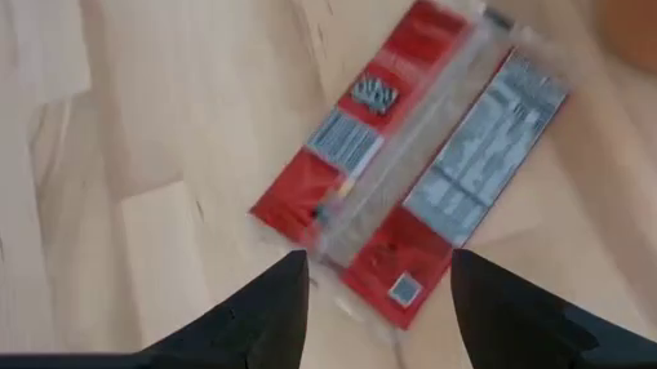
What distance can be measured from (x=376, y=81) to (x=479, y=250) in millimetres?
109

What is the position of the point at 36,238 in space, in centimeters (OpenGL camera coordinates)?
(-17.3, -3.2, -25.2)

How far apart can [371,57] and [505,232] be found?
5.04 inches

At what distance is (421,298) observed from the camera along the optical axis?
20.9 cm

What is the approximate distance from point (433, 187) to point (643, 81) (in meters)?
0.135

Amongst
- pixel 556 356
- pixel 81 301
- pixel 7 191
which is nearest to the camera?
pixel 556 356

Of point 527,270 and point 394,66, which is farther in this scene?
point 394,66

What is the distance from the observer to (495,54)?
244 mm

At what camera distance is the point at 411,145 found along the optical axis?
0.770ft

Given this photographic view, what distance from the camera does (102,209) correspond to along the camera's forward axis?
251 mm

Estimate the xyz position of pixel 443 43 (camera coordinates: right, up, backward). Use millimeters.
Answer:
(67, 82, -241)

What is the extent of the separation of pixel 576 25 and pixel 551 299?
0.229 m

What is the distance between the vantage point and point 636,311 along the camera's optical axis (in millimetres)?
201

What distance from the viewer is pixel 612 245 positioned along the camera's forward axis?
0.688ft

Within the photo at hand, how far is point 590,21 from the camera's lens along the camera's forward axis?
241 millimetres

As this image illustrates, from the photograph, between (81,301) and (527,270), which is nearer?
(527,270)

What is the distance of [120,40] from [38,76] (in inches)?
2.33

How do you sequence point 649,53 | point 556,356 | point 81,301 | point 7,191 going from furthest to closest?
point 7,191 → point 81,301 → point 649,53 → point 556,356

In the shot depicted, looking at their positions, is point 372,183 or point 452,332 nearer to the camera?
point 452,332

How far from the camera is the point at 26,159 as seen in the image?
0.874 feet

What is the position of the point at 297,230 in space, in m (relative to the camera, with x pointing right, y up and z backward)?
(-0.017, -0.025, -0.228)

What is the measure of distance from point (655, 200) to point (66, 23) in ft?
1.233

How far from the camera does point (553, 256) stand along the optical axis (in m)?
0.213
